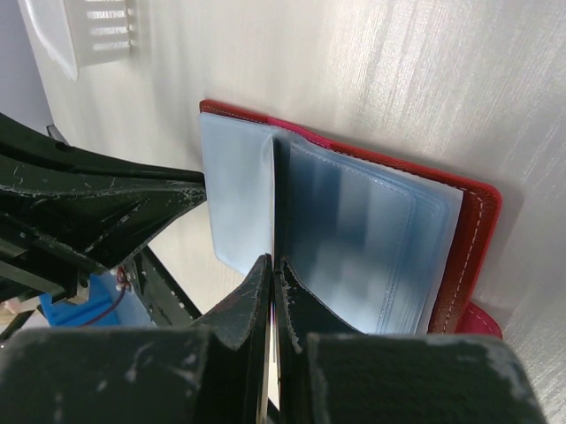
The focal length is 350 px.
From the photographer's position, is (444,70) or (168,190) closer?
(444,70)

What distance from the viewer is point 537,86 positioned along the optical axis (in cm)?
8.0

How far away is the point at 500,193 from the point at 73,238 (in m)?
0.203

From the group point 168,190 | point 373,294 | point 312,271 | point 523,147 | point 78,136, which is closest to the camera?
point 523,147

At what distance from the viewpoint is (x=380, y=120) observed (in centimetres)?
11.5

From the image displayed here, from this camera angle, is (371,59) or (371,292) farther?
(371,292)

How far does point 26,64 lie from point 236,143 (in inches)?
23.93

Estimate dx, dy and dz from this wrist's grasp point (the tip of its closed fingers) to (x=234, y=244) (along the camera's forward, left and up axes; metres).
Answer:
(0.054, 0.024, 0.003)

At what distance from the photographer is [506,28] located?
0.081 meters

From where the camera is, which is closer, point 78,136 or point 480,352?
point 480,352

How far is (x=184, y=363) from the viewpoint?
3.2 centimetres

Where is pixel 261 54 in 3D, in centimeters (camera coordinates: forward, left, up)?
(14.7, 0.9, 6.9)

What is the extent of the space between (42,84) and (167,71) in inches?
18.67

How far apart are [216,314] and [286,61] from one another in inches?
4.04

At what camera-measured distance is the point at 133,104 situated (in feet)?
0.913

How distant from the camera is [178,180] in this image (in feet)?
0.676

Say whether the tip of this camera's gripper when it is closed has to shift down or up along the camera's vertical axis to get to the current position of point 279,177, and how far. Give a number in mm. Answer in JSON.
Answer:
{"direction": "up", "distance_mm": 37}

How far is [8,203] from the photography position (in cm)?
16.4

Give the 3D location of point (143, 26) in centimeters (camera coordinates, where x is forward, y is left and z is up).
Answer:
(22.0, 8.9, 12.1)

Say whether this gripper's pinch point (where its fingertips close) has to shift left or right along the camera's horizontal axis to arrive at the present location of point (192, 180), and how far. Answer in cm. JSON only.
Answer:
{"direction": "left", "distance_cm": 5.1}

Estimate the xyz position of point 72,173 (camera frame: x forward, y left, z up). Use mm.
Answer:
(178, 109, 22)

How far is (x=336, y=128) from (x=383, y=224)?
0.040 meters

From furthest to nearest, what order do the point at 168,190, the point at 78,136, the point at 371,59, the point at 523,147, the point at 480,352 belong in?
the point at 78,136 > the point at 168,190 > the point at 371,59 > the point at 523,147 > the point at 480,352

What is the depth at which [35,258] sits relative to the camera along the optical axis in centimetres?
18.8

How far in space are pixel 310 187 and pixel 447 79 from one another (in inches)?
2.47

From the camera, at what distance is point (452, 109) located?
0.316 ft

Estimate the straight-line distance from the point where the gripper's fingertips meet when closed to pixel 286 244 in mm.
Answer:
19
